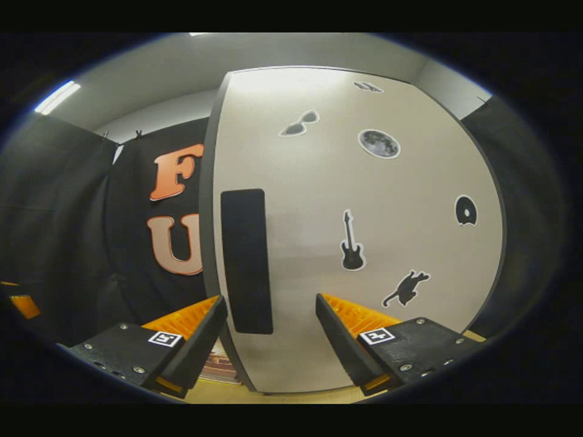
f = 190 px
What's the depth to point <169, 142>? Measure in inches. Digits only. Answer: 24.6
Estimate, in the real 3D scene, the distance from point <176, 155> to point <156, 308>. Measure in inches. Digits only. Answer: 39.0
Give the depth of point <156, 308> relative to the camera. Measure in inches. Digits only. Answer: 29.1
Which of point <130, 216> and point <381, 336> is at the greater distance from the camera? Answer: point <130, 216>
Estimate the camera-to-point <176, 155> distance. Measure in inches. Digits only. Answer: 25.0
